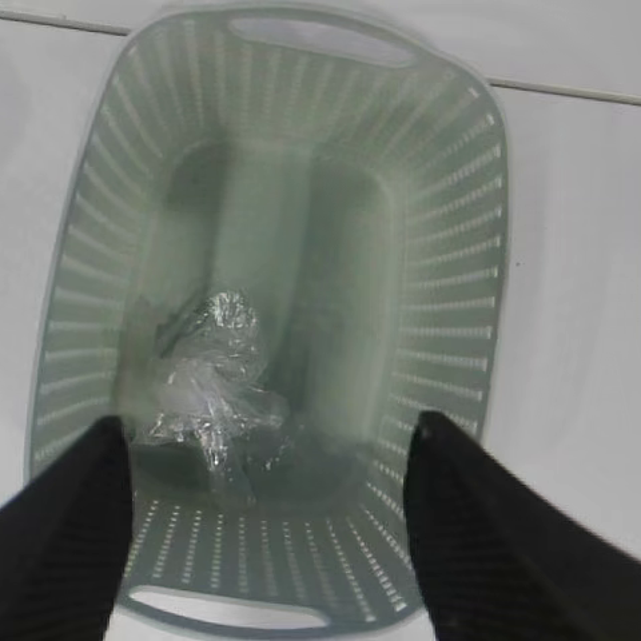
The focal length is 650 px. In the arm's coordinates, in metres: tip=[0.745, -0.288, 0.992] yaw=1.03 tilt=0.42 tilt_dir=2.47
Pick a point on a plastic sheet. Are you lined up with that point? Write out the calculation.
Plastic sheet: at (210, 387)
Spot straight below the gripper: (236, 351)
Gap right in the image ≈ -0.011 m
Gap up in the image ≈ -0.015 m
Image right, in the arm's axes = (cos(yaw), sin(yaw)) = (cos(1.03), sin(1.03)) = (0.515, 0.857)
Image up, in the arm's axes = (-sin(yaw), cos(yaw)) = (-0.857, 0.515)
Move = gap right × image right + gap up × image up = -0.011 × (0.515, 0.857) + (-0.015) × (-0.857, 0.515) = (0.007, -0.017) m
New position = tip + move = (0.745, -0.288) + (0.007, -0.017) = (0.752, -0.305) m
Distance to move = √(0.007² + (-0.017)²) = 0.018 m
Lined up (within 0.02 m)? 0.018 < 0.02, so yes
